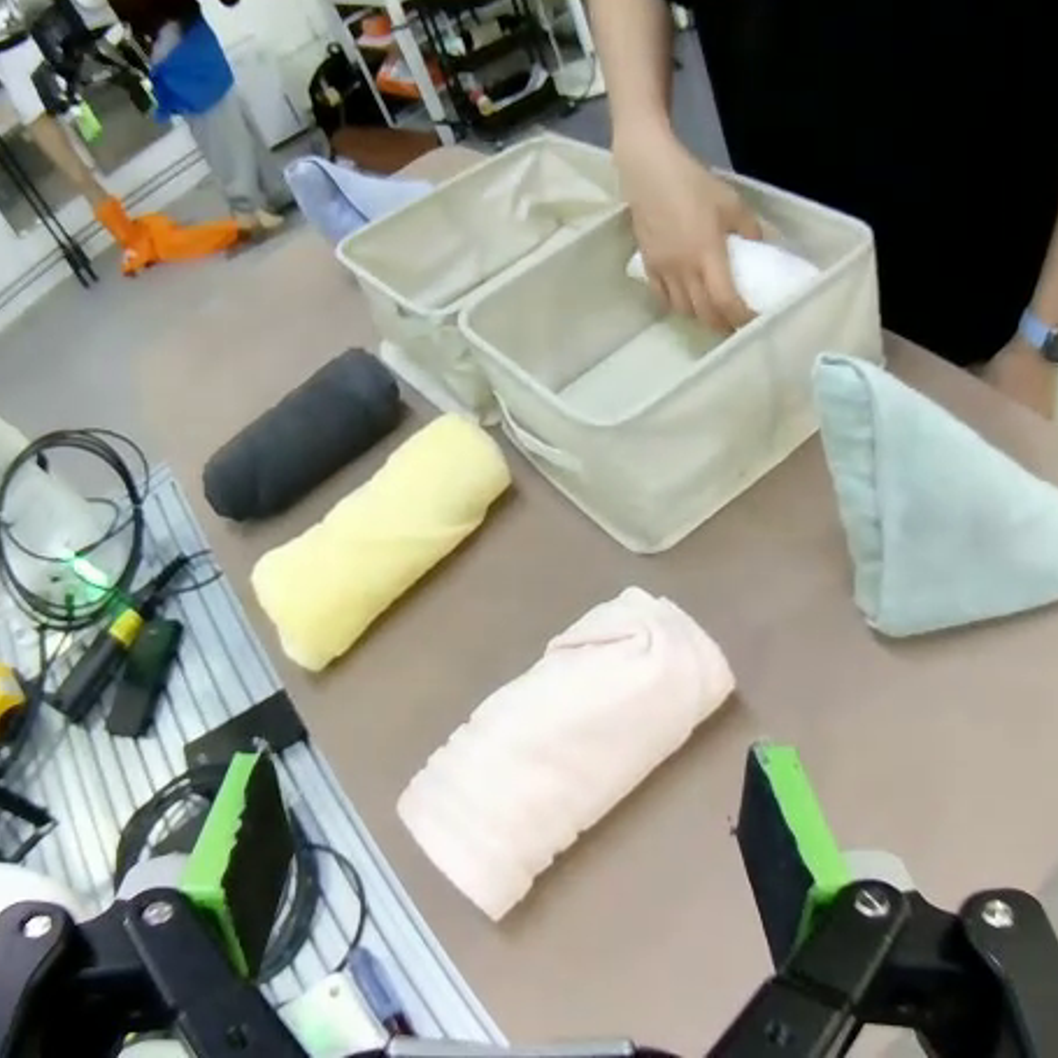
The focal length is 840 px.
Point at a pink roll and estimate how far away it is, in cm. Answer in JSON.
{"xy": [568, 745], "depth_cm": 47.2}
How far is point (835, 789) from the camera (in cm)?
47.7
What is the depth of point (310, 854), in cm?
71.7
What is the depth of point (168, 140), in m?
3.857
